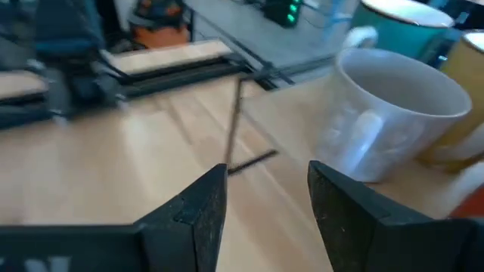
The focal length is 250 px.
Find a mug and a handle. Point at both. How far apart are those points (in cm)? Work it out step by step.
Mug: at (376, 99), depth ≈ 16.7 cm
Handle: at (368, 124), depth ≈ 18.0 cm
Difference across the image ≈ 1.7 cm
Depth difference = 18.0 - 16.7 = 1.3 cm
Total distance = √(difference across the image² + depth difference²) = √(1.7² + 1.3²) = 2.1 cm
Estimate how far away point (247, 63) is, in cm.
63.9
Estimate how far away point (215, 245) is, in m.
0.083
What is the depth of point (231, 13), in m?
3.339
